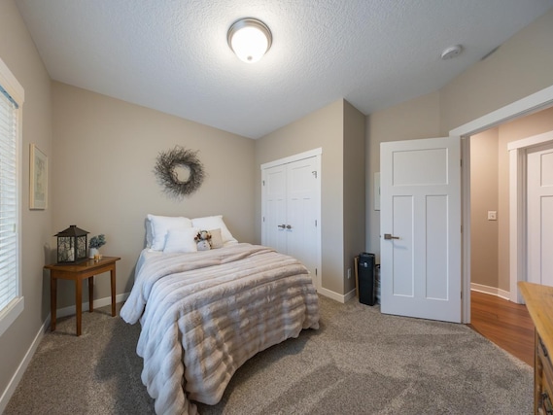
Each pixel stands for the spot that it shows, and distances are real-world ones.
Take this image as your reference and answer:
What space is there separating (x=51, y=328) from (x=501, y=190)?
521 centimetres

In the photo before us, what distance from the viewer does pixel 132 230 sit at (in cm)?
254

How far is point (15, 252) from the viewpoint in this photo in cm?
128

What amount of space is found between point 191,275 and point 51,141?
2.13m

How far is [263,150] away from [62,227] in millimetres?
2876

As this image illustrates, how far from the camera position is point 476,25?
1649mm

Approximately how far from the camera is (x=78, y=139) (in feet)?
7.18

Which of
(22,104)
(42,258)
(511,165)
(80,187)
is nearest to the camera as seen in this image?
(22,104)

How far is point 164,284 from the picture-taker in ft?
4.51

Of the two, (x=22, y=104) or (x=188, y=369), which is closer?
(x=188, y=369)

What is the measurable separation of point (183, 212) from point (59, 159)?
1.41 m

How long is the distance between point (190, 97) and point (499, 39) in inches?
113

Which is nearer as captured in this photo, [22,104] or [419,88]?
[22,104]

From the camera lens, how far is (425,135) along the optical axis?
8.62 ft

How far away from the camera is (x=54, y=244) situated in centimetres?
200

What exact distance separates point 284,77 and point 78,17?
1.65 meters

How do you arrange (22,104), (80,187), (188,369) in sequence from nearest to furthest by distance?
(188,369) < (22,104) < (80,187)

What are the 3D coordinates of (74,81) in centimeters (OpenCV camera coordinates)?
(-212, -132, 207)

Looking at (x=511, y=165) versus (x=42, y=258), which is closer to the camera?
(x=42, y=258)

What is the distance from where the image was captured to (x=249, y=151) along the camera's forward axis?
382 cm

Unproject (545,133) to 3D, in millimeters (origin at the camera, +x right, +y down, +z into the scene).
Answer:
(2895, -801, 2473)

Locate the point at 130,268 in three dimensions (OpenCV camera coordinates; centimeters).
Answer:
(-184, 76, 252)

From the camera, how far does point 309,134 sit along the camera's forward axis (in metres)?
3.01
